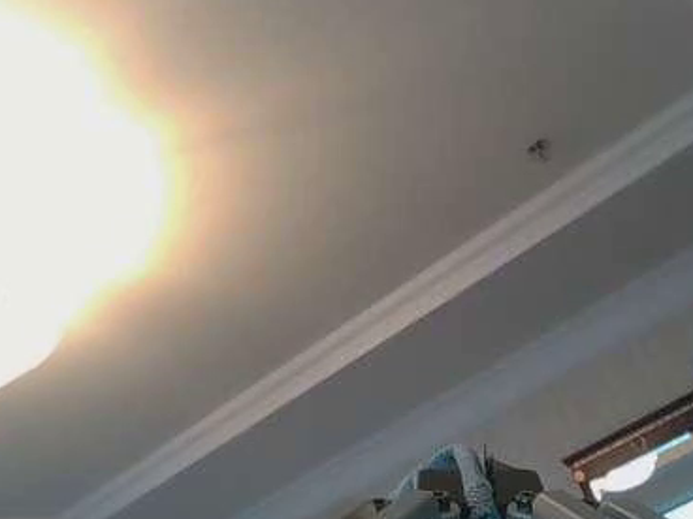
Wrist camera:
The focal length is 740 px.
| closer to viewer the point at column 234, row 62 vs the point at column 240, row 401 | The point at column 234, row 62 |
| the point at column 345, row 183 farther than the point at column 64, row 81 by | 0.61 m |
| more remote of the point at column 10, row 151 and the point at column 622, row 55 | The point at column 622, row 55 |
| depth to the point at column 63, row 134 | 1.91 m |
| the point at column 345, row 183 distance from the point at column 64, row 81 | 0.91 m |
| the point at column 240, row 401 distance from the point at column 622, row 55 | 2.28 m |
